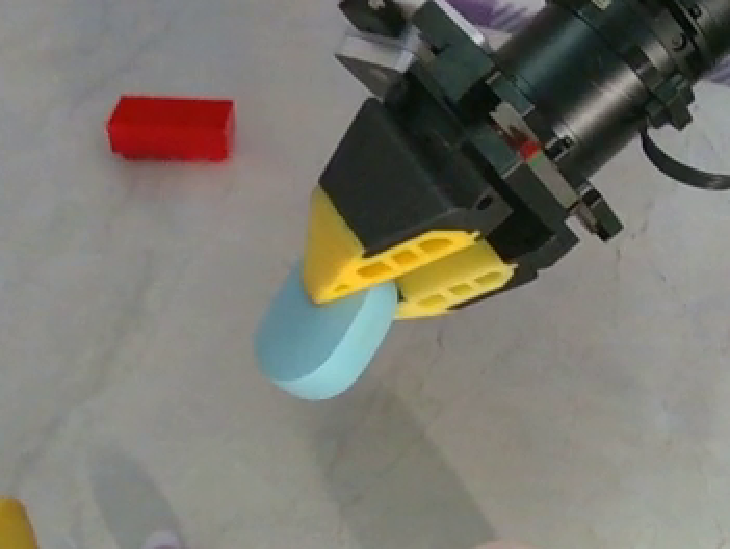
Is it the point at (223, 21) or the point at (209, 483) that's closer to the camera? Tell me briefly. Looks like the point at (209, 483).
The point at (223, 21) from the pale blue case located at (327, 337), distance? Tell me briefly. Best guess: 0.375 meters.
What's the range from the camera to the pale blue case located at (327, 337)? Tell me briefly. About 0.291 meters.
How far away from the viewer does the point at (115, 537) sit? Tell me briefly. Estimated at 0.300 meters.
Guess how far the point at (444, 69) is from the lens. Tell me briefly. Around 0.255 meters.
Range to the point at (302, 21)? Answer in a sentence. I'd say 0.597 meters.
